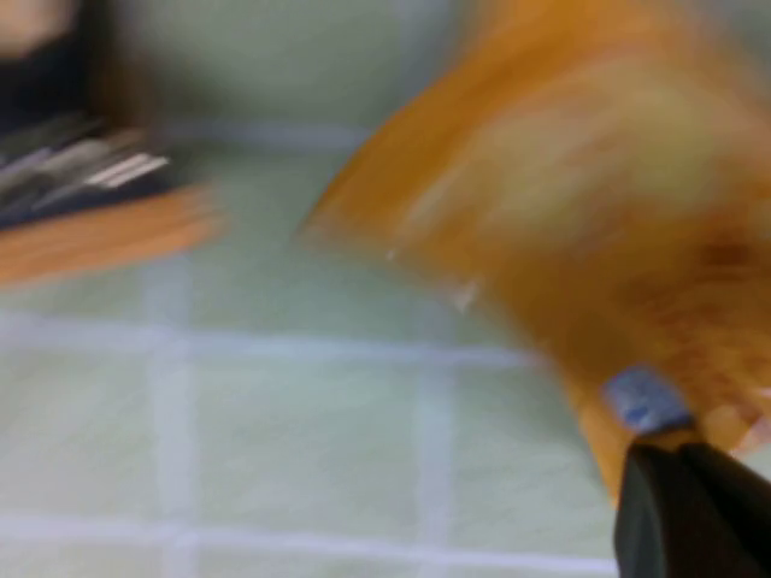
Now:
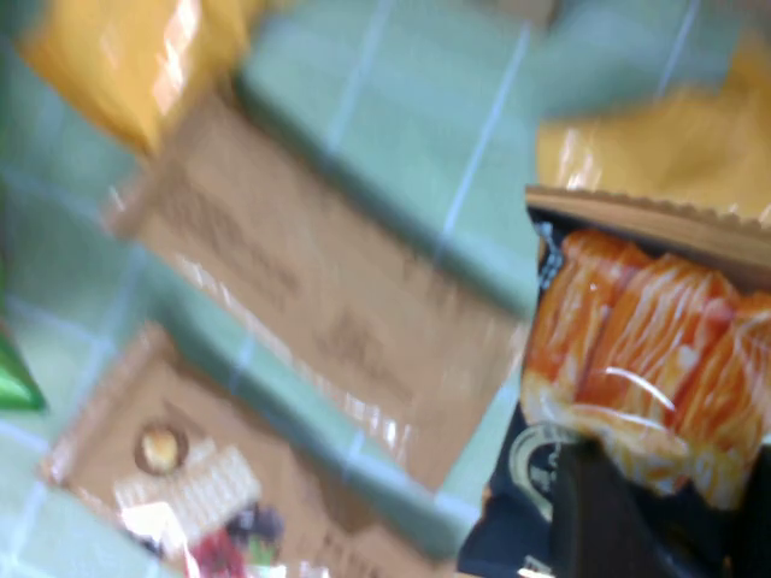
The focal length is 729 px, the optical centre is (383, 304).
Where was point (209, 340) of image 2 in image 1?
out of view
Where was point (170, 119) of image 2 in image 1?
out of view
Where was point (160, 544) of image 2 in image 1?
out of view
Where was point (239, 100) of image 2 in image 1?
out of view
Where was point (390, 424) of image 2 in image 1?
out of view
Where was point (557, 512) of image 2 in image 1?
on the gripper
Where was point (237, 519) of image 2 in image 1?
out of view
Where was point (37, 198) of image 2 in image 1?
out of view
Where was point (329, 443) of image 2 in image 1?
out of view
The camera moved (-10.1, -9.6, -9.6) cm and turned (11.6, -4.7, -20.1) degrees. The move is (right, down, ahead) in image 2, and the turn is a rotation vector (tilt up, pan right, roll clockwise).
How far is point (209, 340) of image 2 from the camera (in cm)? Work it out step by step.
Same point in image 1: out of view, so can't triangulate
Estimated depth ≈ 25.1 cm
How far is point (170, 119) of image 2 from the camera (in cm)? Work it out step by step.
Same point in image 1: out of view, so can't triangulate
Estimated depth ≈ 23.8 cm
